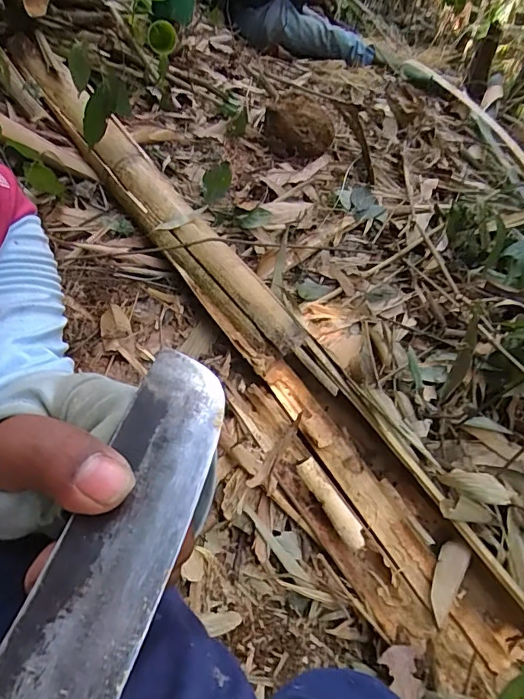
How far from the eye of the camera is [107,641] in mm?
126

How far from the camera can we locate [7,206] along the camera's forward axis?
29.2cm

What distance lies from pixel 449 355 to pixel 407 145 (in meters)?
0.870

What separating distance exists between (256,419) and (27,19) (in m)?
1.008

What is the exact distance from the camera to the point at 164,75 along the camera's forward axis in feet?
3.665

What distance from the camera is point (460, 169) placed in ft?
4.072

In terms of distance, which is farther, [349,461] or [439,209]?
[439,209]

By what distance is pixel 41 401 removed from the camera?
0.173 meters

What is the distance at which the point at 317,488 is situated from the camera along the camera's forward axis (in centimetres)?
56.1

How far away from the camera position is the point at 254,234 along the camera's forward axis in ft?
2.720

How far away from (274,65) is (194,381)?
1854mm

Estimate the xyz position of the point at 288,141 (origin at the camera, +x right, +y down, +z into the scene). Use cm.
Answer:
(5.5, -45.4, 100.4)

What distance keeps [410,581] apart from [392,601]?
3.2 cm

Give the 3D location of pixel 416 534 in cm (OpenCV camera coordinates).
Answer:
(17.8, 21.5, 56.5)

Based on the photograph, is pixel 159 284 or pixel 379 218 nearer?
pixel 159 284

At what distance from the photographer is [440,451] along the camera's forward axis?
2.106 feet

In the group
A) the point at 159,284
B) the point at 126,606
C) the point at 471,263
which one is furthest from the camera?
the point at 471,263

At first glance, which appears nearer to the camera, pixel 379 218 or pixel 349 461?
pixel 349 461

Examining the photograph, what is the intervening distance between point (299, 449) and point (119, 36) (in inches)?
44.45

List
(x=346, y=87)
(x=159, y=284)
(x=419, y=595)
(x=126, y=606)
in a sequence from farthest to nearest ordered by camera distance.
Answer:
(x=346, y=87)
(x=159, y=284)
(x=419, y=595)
(x=126, y=606)

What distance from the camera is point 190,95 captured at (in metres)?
1.091

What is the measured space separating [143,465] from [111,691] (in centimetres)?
6.1

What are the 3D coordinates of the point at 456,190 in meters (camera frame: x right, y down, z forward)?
(0.438, -0.361, 1.076)
